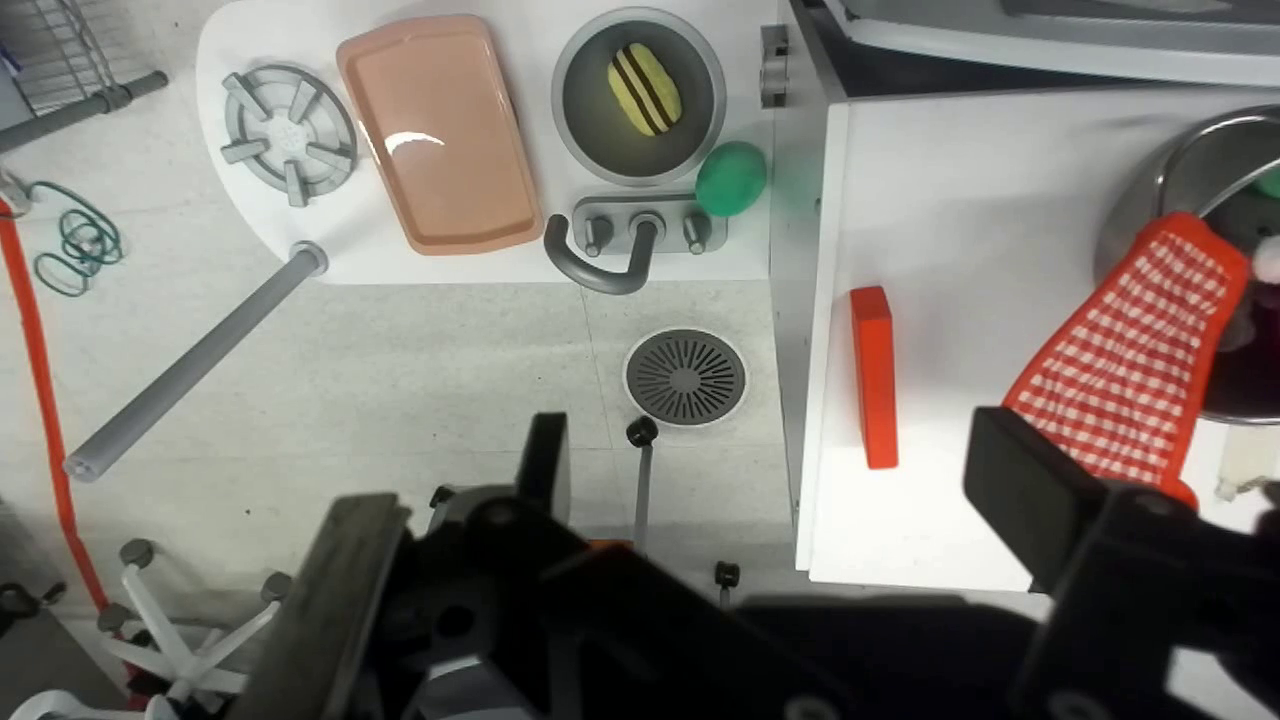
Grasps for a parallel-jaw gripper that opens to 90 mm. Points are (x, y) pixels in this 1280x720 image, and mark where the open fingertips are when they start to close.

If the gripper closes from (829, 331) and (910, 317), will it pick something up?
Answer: Yes

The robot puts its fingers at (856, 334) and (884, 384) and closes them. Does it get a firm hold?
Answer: No

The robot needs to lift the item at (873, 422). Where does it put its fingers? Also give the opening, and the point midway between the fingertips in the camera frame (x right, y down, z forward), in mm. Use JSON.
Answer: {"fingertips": [[834, 377], [910, 369]], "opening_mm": 37, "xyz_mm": [117, 7, 368]}

